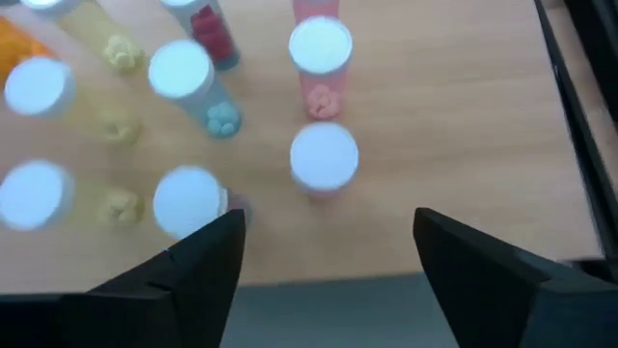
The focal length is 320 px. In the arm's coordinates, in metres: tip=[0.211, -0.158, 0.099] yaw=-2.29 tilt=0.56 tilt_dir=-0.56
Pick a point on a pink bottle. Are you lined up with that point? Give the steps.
Pink bottle: at (324, 159)
Going straight down, the gripper lands at: (338, 230)
Offset right in the picture ≈ -0.004 m
Offset up in the picture ≈ 0.029 m
Picture right, in the arm's axes = (cos(yaw), sin(yaw)) = (cos(-2.29), sin(-2.29)) = (-0.659, -0.752)
Picture up, in the arm's axes = (-sin(yaw), cos(yaw)) = (0.752, -0.659)
Move = offset right · picture right + offset up · picture up = -0.004 · (-0.659, -0.752) + 0.029 · (0.752, -0.659) = (0.024, -0.016) m
Goal = tip + move = (0.211, -0.158) + (0.024, -0.016) = (0.235, -0.174) m
Length of the move = √(0.024² + (-0.016)²) = 0.029 m
Lined up (within 0.02 m)? 0.029 ≥ 0.02, so no
